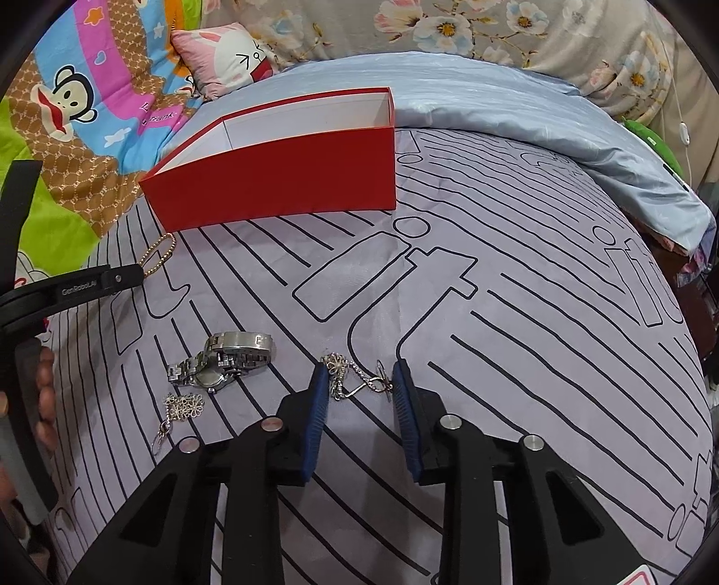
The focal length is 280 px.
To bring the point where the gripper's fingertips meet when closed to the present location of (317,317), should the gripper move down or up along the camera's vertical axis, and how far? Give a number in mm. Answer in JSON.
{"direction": "up", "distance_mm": 28}

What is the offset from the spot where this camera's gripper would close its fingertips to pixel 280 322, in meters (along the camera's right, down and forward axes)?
(-0.046, -0.025, 0.021)

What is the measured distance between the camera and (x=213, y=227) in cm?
21.5

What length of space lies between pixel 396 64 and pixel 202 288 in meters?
0.918

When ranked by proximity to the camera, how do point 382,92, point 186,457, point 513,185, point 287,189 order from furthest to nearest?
point 382,92 > point 513,185 > point 287,189 > point 186,457

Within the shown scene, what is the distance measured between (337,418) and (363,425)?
0.039ft

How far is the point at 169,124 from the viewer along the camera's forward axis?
386 mm

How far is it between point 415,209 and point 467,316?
0.319ft

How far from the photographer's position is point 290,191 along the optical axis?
7.54 inches

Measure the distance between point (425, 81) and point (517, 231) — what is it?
18.33 inches

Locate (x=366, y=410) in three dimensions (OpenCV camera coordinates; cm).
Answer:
(0.2, 4.8, 11.8)

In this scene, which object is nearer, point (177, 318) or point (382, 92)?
point (177, 318)

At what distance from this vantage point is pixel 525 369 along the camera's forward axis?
118 mm

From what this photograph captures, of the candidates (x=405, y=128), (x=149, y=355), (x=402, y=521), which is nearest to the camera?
(x=402, y=521)

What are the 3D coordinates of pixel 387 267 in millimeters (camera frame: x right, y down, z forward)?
(16, -21, 165)

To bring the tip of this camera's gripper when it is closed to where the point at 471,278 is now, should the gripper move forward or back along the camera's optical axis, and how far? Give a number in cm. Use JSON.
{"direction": "forward", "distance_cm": 2.5}

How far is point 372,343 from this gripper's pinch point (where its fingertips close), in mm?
19

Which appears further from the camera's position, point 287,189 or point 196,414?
point 287,189

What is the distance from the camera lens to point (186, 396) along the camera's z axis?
0.126 metres

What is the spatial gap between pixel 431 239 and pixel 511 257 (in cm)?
5.5

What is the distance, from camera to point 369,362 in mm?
132

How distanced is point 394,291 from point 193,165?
17.8 cm

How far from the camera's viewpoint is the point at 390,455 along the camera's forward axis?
0.105 m

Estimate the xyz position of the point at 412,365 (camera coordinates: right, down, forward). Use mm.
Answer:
(24, 30, 128)

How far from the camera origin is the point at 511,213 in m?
0.189

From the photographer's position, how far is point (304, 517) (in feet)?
0.296

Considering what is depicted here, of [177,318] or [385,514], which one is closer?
[385,514]
